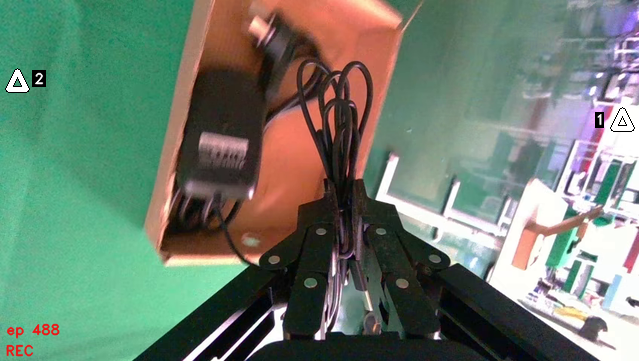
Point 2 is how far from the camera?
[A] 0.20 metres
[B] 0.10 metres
[A] 0.20 metres
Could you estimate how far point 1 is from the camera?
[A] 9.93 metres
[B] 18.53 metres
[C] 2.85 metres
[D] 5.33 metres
[C] 2.85 metres
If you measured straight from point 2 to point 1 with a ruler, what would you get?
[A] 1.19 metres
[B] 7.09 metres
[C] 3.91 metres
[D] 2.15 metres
[C] 3.91 metres
